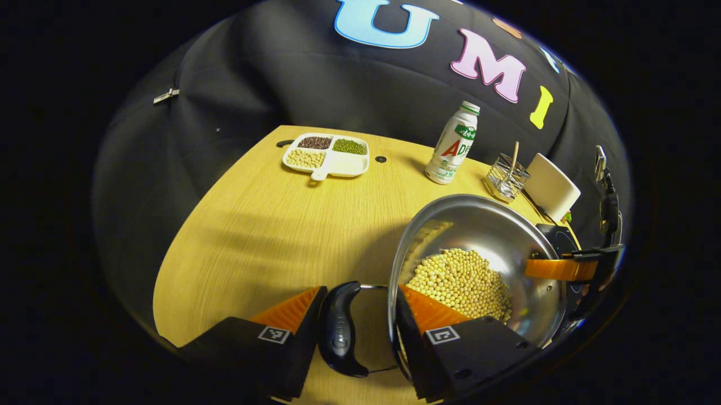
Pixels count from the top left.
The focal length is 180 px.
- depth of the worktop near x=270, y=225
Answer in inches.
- about 8.0in
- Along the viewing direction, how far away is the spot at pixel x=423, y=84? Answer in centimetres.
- about 42.0cm
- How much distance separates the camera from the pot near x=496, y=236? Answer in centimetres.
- about 20.2cm
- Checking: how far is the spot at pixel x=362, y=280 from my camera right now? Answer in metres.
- about 0.175m
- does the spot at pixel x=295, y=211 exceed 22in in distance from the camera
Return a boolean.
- false
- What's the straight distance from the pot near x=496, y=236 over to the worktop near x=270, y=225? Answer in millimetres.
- about 308mm
